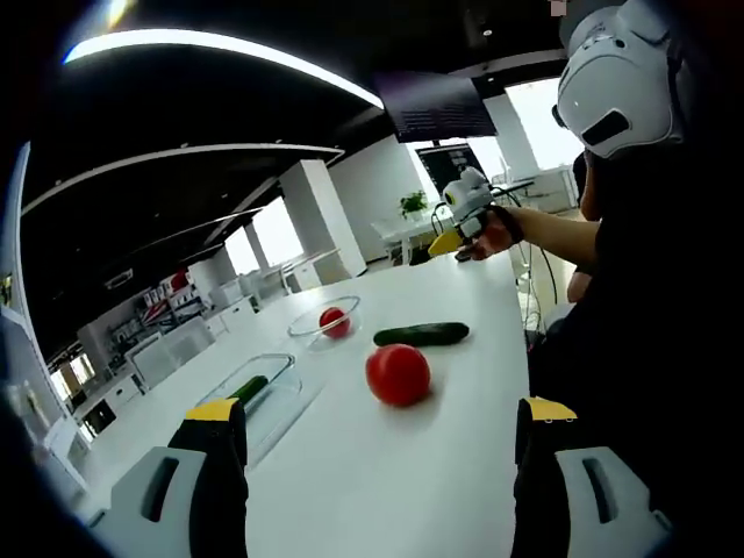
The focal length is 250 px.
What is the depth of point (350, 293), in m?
0.840
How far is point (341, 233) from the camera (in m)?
4.369
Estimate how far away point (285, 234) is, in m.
5.435
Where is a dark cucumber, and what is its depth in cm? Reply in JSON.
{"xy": [448, 331], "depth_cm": 33.5}
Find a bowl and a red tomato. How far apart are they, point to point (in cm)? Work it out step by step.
Bowl: at (340, 328), depth ≈ 46.1 cm
Red tomato: at (399, 377), depth ≈ 24.1 cm
Offset in the image plane ≈ 9.8 cm
Depth offset = 46.1 - 24.1 = 22.0 cm
Distance = √(offset in the image plane² + depth offset²) = √(9.8² + 22.0²) = 24.1 cm
